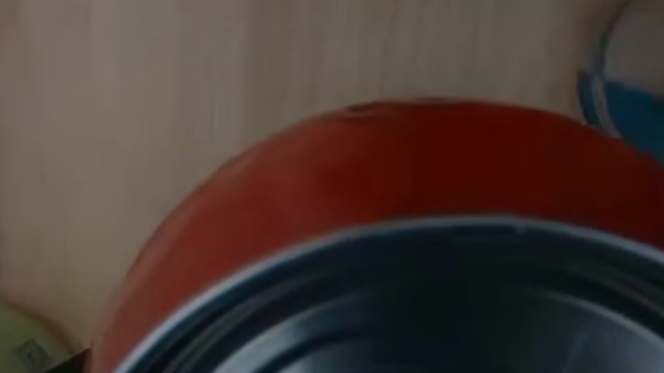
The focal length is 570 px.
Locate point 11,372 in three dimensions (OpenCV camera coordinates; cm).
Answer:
(-10.6, 6.2, 18.7)

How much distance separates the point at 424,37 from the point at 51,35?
13.3 cm

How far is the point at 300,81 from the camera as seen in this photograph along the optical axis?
0.202m

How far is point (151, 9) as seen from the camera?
8.06 inches

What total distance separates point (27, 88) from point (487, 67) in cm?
16.5

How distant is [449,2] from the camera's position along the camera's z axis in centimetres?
18.8

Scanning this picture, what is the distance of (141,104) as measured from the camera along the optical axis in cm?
20.9

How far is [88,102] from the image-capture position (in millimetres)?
210

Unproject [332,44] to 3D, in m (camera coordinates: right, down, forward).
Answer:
(0.000, -0.048, 0.195)

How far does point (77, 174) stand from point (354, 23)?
0.380ft

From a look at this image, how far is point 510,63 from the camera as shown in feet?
0.631

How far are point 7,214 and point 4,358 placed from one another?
0.056 metres

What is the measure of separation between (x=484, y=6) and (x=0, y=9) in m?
0.170

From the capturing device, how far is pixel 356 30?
190 millimetres

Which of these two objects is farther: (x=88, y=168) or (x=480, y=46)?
(x=88, y=168)

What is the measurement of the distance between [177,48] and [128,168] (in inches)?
1.89

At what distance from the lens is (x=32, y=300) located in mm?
220

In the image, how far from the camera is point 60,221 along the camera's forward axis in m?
0.216

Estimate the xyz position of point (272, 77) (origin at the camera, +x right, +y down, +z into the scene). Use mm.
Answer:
(-21, -39, 205)
